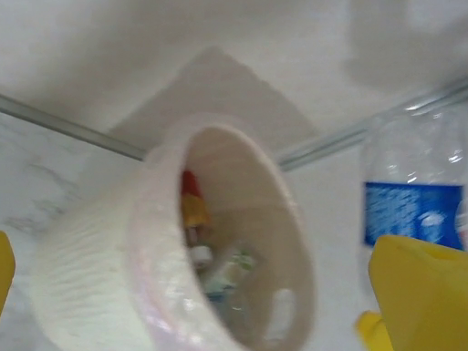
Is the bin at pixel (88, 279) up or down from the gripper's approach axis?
Down
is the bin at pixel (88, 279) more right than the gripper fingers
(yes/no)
No
